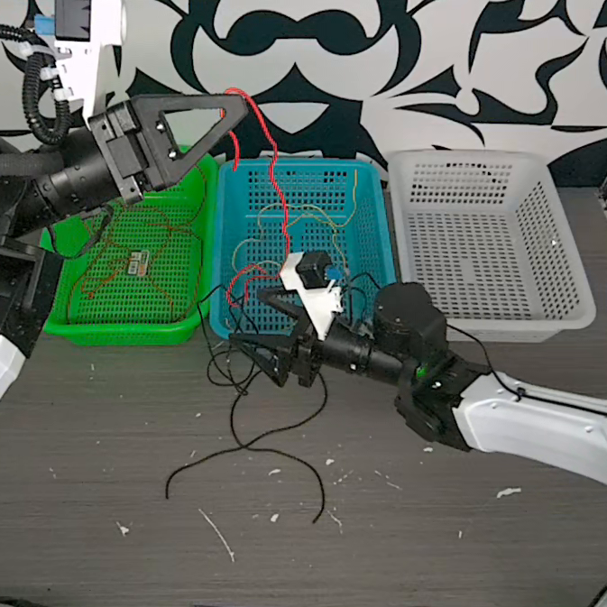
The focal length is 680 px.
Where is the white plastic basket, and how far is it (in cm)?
(488, 243), 116.3 cm
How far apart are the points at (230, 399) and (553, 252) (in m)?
0.551
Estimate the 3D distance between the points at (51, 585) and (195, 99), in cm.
63.9
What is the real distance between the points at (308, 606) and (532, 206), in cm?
73.0
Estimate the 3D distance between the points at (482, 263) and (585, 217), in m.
0.266
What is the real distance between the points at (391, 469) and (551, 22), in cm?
70.6
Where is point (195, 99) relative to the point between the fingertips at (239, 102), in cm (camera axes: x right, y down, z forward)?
-3.2, 0.0, -1.0
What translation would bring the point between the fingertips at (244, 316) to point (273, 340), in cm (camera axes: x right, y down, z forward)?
3.2, 2.0, -6.9
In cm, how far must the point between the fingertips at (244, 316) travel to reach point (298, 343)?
9.3
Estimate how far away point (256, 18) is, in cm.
102.3
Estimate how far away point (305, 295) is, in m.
0.707
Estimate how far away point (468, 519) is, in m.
0.866
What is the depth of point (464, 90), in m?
1.138
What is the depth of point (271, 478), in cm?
90.8
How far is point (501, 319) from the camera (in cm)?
106.8
